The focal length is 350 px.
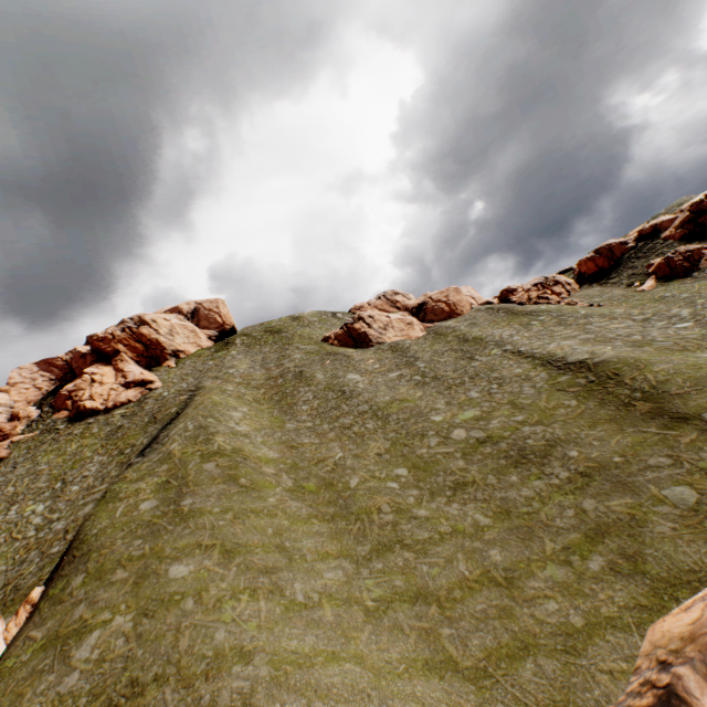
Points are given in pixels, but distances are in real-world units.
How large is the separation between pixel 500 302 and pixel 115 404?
63132 millimetres

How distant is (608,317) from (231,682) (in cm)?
4564

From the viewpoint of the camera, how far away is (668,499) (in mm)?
16625

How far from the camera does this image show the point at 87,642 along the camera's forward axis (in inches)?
571

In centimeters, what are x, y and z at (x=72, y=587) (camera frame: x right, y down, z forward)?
(-1464, 1217, 1841)

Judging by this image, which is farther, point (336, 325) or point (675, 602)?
point (336, 325)

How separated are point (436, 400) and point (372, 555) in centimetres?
1756

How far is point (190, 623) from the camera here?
1436 cm

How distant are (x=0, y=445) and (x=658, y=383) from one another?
74.0 meters

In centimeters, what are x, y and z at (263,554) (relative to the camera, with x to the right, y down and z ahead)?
(-469, 1044, 1841)

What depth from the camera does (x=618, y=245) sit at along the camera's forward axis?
57.6 meters

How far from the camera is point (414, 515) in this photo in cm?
2109

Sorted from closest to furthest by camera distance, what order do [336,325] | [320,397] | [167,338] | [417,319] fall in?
[320,397], [417,319], [167,338], [336,325]

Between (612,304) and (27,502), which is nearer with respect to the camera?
(27,502)

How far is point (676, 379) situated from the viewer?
76.8 ft

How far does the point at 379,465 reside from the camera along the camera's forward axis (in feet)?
87.5

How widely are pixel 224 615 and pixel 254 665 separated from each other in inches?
113

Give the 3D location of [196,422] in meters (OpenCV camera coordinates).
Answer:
(-14.53, 6.37, 32.62)

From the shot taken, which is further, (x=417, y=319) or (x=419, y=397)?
(x=417, y=319)

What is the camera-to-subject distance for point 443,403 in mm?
32594

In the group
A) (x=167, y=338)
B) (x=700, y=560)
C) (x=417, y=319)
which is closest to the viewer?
(x=700, y=560)

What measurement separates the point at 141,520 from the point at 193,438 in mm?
8886

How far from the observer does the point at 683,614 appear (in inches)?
461
